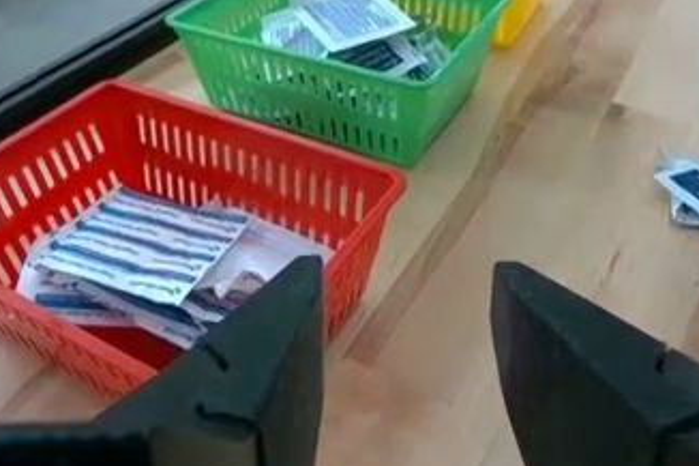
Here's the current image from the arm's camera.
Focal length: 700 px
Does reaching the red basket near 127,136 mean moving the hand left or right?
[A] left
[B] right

A

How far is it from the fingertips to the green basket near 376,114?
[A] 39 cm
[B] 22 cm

B

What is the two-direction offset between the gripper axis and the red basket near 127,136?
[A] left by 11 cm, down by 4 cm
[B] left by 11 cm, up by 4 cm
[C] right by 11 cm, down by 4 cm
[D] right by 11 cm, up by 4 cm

A

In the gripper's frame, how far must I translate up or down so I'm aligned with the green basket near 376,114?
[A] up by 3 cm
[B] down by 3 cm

B

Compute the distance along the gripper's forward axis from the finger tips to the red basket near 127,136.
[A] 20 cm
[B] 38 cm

A

